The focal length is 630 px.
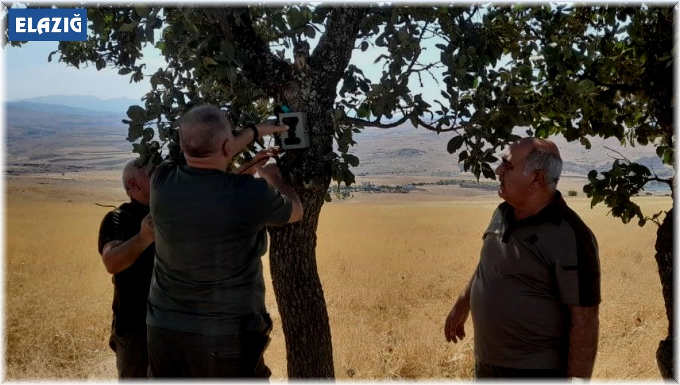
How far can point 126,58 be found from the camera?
3.60m

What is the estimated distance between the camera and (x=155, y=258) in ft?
9.24

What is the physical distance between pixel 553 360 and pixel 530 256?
48 cm

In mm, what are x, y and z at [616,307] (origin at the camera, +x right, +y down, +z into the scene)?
(3625, 1507, 8273)

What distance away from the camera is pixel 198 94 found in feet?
11.2

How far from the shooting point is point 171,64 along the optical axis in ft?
11.1

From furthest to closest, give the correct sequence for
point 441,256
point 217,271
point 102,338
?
point 441,256 → point 102,338 → point 217,271

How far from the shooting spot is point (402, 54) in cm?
301

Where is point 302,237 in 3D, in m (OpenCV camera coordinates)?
(-0.21, 0.25, 3.59)

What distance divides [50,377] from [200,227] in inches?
186

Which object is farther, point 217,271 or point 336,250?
point 336,250

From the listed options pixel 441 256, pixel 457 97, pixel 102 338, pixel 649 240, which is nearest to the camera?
pixel 457 97

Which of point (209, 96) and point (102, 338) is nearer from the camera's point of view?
point (209, 96)

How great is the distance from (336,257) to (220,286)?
9.33 metres

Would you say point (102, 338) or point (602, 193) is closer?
point (602, 193)

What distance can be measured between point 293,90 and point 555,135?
7.86 feet

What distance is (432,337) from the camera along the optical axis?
6.92m

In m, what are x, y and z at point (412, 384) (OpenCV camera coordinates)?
(0.63, 1.66, 5.48)

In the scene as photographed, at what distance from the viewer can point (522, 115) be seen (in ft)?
10.8

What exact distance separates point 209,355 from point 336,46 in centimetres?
175

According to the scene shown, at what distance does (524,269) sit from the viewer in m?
2.79

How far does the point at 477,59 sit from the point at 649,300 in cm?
677

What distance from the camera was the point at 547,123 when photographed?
4559 mm
